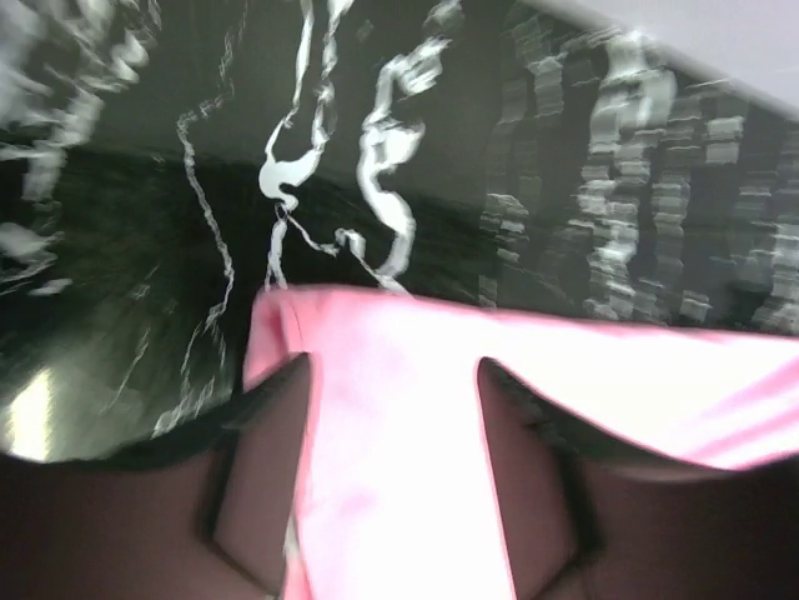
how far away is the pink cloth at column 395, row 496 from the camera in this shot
21.5cm
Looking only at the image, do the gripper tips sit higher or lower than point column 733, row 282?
lower
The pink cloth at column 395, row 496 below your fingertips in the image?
yes
